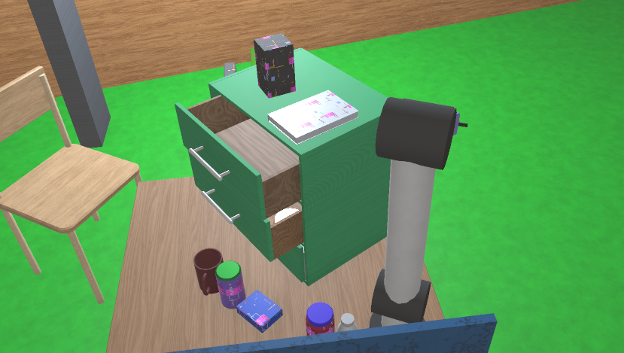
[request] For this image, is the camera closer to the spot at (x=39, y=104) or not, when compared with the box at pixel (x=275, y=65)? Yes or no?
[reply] No.
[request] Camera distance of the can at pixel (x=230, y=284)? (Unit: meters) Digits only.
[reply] 1.40
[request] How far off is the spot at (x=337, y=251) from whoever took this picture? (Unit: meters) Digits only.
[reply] 1.52
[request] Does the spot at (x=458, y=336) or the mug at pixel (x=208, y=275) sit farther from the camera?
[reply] mug at pixel (x=208, y=275)
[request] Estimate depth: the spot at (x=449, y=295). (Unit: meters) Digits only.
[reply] 2.36
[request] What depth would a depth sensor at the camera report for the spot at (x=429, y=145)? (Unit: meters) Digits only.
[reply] 0.91
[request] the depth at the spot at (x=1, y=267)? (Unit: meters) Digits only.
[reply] 2.56
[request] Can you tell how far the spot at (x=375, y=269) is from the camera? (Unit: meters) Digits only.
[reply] 1.55
